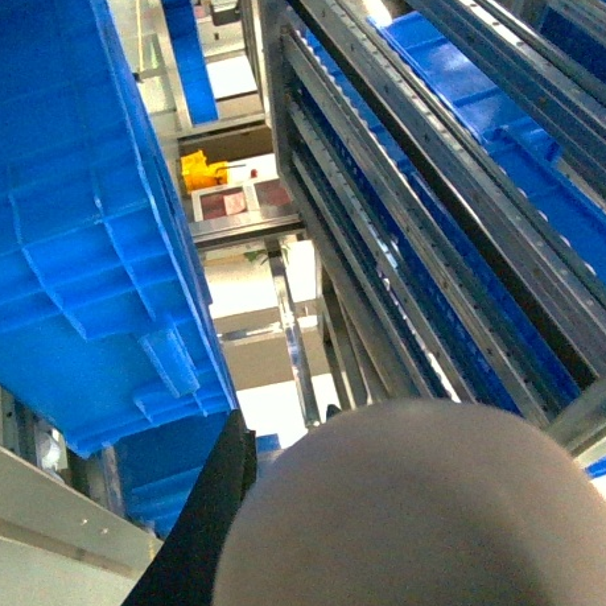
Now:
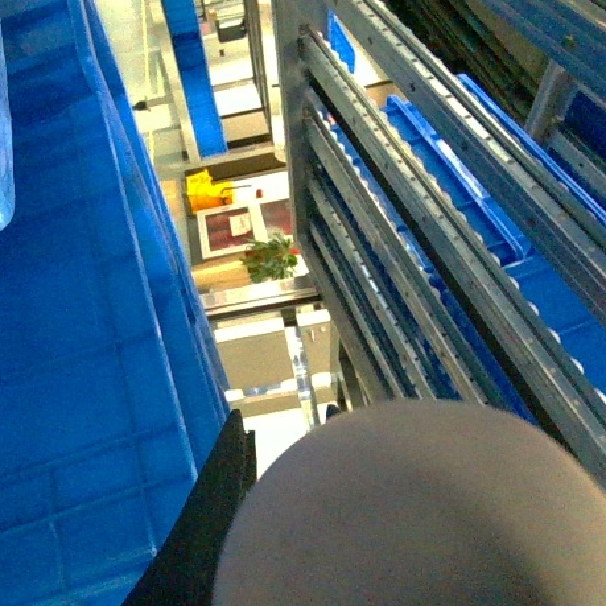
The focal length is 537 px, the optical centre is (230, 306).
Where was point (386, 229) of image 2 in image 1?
[360, 129]
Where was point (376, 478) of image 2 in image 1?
on the gripper
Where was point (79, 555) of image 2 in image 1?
[34, 217]
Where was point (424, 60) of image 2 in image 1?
out of view
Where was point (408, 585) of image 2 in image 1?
on the gripper
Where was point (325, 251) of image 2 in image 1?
[306, 176]
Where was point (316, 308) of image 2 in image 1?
[299, 238]
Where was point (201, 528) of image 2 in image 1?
on the gripper
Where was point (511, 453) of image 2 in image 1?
on the gripper
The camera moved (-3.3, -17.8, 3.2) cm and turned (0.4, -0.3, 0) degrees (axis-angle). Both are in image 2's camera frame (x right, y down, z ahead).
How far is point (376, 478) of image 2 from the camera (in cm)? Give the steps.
In image 1: it moves with the camera, so can't triangulate
Estimated depth ≈ 7.4 cm
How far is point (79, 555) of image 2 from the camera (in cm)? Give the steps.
In image 1: (34, 217)
Lens distortion: small
With the camera's turn undone = (34, 217) rotated by (-0.4, 0.3, 0) degrees = (37, 221)
Disparity in y = 221 - 555 = -334 px
Pixels from centre = 221 - 306 = -85 px
Depth = (focal length · move down - pixels from centre · move ahead) / disparity = (537 · (-17.8) - (-85) · 3.2) / (-334) = (-9558.6 - (-272)) / (-334) = -9286.6 / (-334) = 27.8 cm
